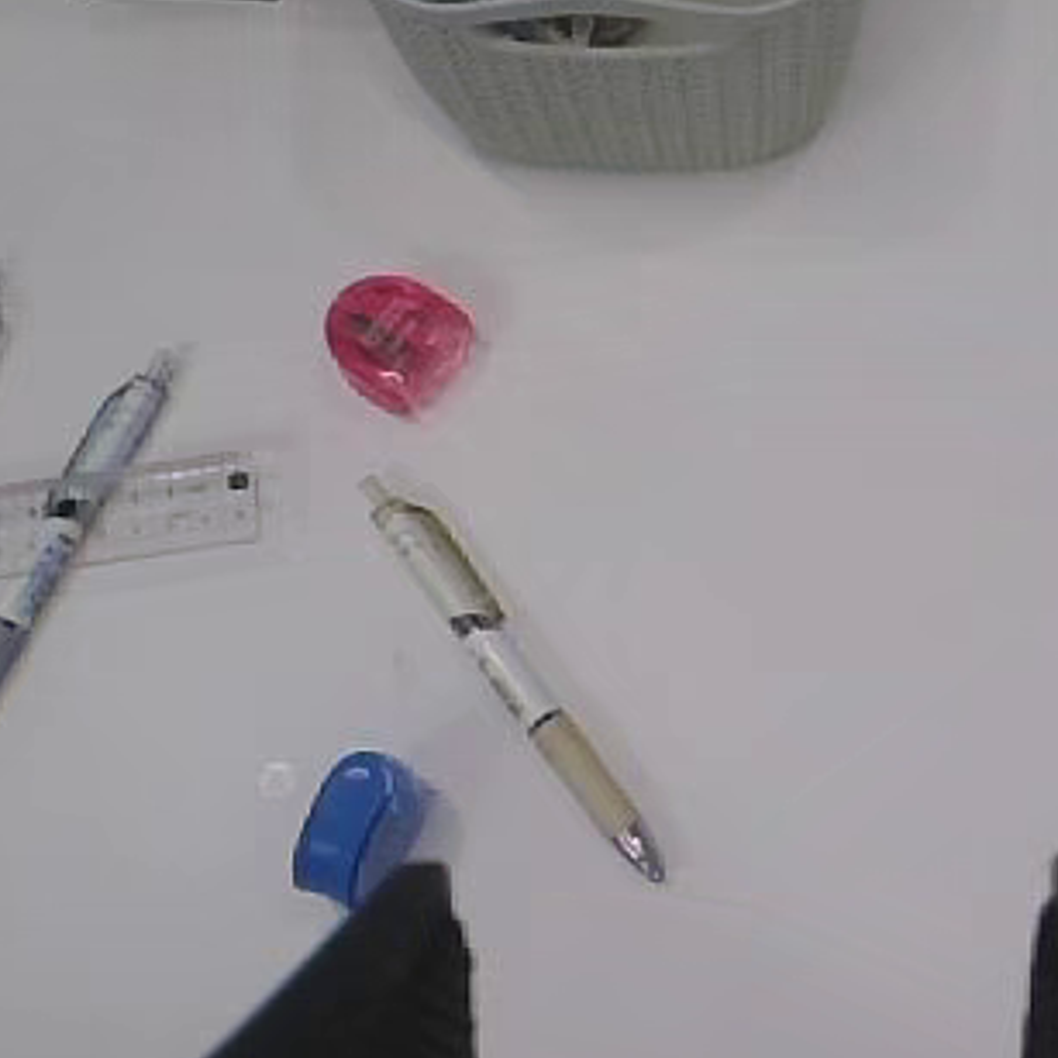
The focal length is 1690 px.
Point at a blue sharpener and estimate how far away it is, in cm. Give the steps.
Pixel: (373, 804)
Edges: (332, 898), (391, 758)
Apparent size = sqrt((391 - 332)^2 + (898 - 758)^2) = 152 px
Real size ≈ 3.8 cm
Distance from the camera = focal length * real size / apparent size = 1690 * 3.8 / 152 = 42.2 cm
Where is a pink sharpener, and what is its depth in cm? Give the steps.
Pixel: (394, 332)
Edges: (334, 300), (452, 378)
Apparent size = sqrt((452 - 334)^2 + (378 - 300)^2) = 141 px
Real size ≈ 4.2 cm
Distance from the camera = focal length * real size / apparent size = 1690 * 4.2 / 141 = 50.3 cm
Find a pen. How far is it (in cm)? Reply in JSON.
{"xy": [411, 529], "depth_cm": 49.1}
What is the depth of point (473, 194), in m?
0.54
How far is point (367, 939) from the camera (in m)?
0.10
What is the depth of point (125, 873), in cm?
46.7
